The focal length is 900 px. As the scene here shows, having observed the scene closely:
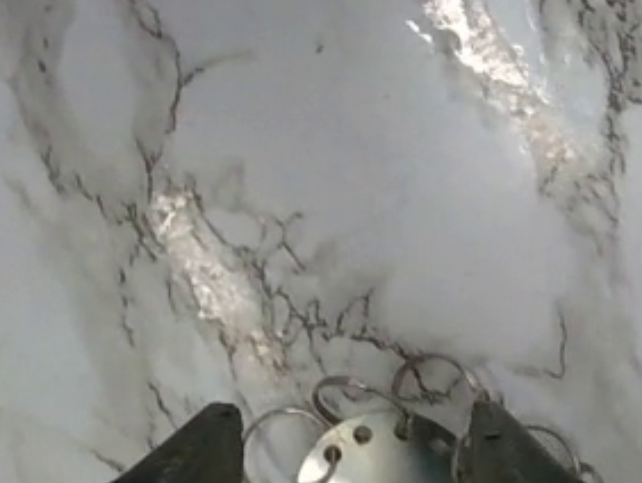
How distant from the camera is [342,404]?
0.685 feet

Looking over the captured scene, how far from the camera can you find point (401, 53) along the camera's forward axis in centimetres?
20.5

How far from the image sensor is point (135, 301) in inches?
8.65

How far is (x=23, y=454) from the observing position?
0.227 meters

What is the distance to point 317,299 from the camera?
0.210 m

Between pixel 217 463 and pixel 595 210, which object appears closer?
pixel 217 463

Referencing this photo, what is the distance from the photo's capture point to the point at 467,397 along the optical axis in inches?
7.99

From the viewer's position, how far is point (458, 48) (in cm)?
20.2

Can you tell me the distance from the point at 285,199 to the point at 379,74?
0.117 ft

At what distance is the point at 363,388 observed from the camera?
20.8 centimetres

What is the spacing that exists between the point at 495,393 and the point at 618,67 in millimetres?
77

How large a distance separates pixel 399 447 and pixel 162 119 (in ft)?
0.311

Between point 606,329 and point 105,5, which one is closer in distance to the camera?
point 606,329

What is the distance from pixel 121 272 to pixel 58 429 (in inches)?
1.70

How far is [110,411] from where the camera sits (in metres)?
0.222

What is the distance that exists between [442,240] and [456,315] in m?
0.017

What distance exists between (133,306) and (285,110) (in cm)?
6.0

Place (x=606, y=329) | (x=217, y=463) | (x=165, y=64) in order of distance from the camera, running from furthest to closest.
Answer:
(x=165, y=64) → (x=606, y=329) → (x=217, y=463)

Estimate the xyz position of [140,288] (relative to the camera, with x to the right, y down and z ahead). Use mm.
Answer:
(-43, 12, 219)

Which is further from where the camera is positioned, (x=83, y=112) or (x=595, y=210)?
(x=83, y=112)

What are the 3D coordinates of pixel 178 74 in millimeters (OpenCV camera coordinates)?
(-33, -39, 216)

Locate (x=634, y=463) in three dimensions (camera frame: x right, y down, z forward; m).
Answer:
(0.071, 0.050, 0.195)

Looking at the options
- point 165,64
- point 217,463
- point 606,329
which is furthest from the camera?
point 165,64
